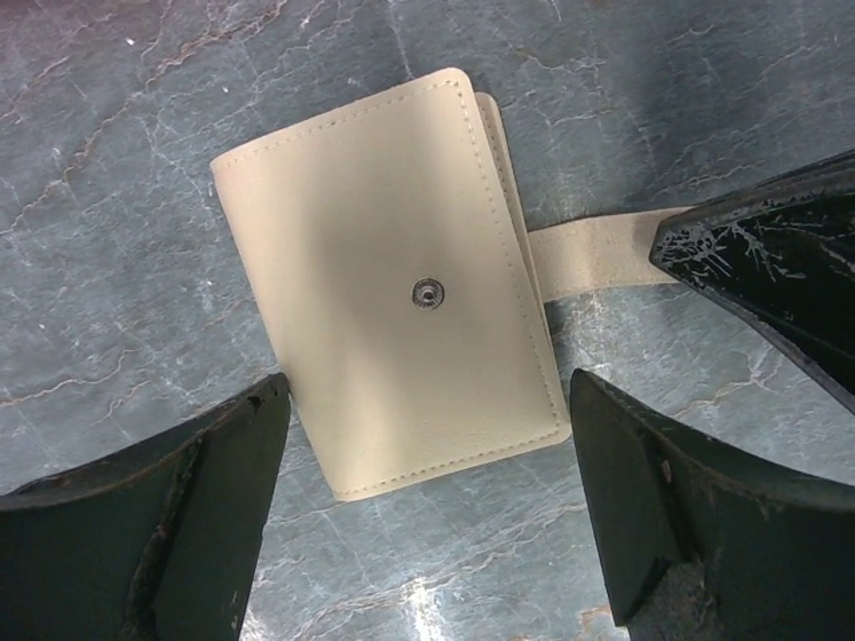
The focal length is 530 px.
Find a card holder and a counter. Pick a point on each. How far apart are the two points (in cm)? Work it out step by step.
Card holder: pixel (401, 282), depth ≈ 13.9 cm
Counter: pixel (134, 134), depth ≈ 15.2 cm
Difference across the image ≈ 9.1 cm
Depth difference = 15.2 - 13.9 = 1.3 cm
Total distance = √(difference across the image² + depth difference²) = √(9.1² + 1.3²) = 9.2 cm
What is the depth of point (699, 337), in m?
0.159
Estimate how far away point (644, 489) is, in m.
0.097
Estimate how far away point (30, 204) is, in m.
0.157
